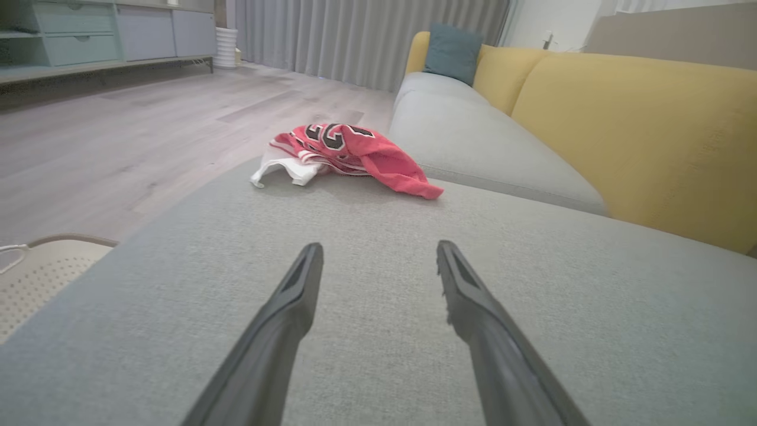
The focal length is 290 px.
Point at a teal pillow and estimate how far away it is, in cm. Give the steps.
Location: (453, 43)
Opposite edges: (428, 48), (477, 59)
Span in pixels = √((477 - 428)² + (59 - 48)²) = 50 px
Physical span ≈ 43.1 cm
Depth = focal length × physical span / span in pixels = 290 × 43.1 / 50 = 250.0 cm
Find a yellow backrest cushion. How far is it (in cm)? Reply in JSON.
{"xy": [647, 120], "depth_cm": 67.1}
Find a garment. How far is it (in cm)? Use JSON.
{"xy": [348, 149], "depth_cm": 37.5}
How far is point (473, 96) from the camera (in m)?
1.706
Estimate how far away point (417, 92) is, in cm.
145.8
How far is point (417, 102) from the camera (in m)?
1.192
